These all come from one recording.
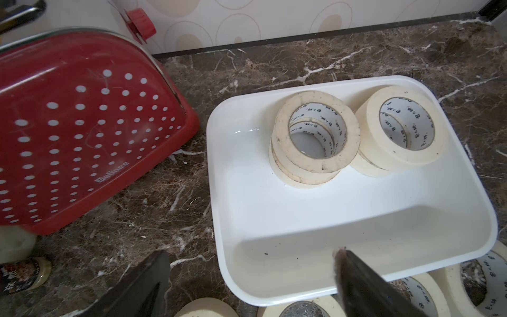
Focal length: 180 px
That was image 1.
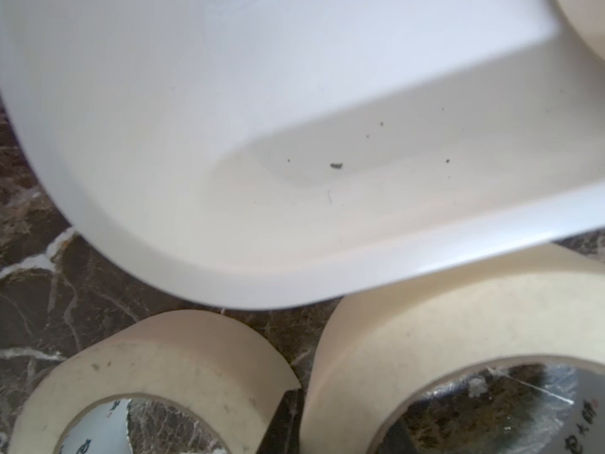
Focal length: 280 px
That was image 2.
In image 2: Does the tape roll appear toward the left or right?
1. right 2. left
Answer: 2
